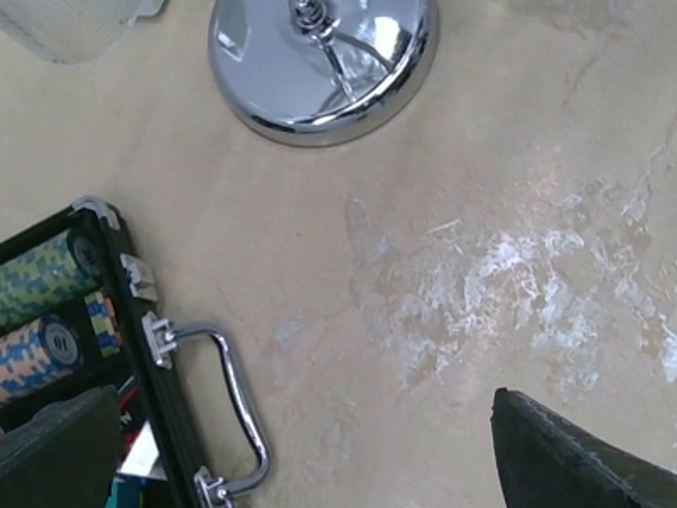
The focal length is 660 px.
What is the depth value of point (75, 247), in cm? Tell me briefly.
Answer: Point (75, 247) is at a depth of 39.5cm.
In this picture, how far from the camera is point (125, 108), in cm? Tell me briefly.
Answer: Point (125, 108) has a depth from the camera of 45.5cm.
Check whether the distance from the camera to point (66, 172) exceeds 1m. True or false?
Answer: False.
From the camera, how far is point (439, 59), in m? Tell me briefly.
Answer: Measured from the camera, point (439, 59) is 0.405m away.
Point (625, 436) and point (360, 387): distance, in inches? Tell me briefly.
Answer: As the crow flies, point (625, 436) to point (360, 387) is 5.6in.
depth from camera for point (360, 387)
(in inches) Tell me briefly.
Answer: The z-distance from the camera to point (360, 387) is 14.7in.
